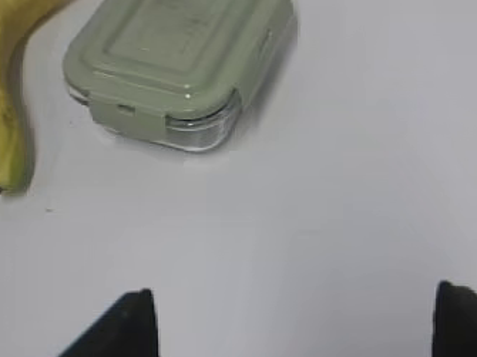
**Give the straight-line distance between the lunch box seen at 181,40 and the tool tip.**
0.307 metres

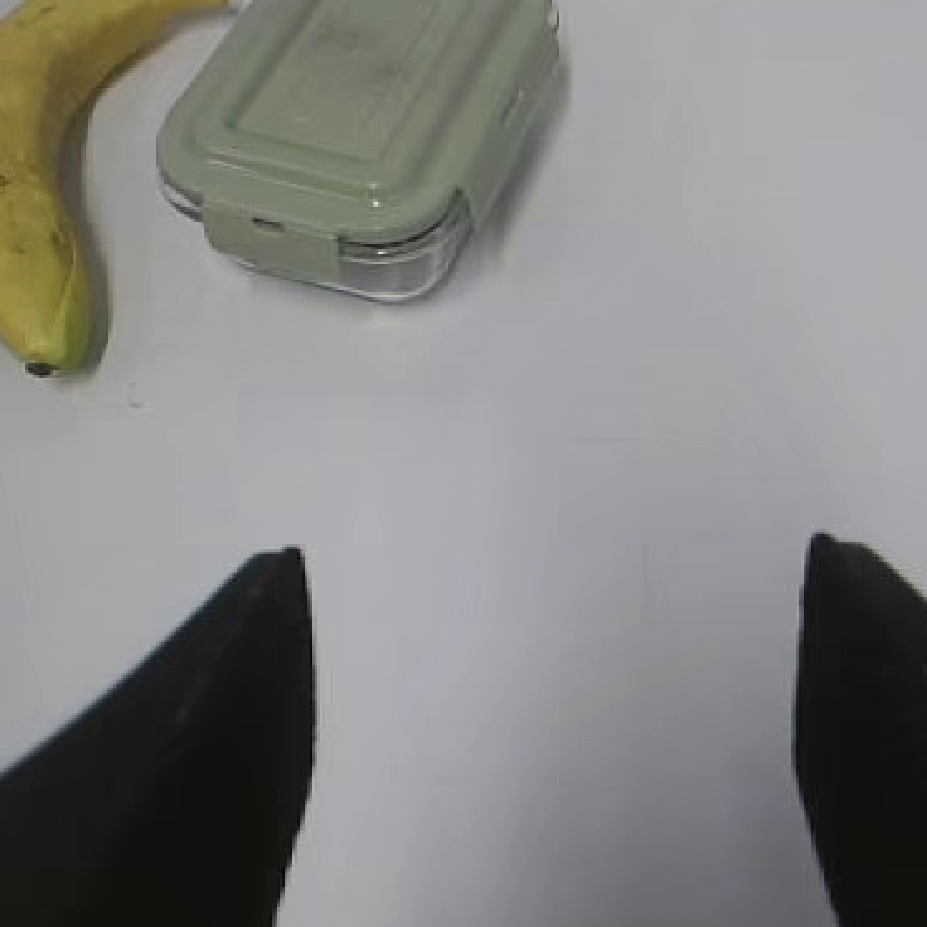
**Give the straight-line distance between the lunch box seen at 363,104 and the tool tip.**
0.309 metres

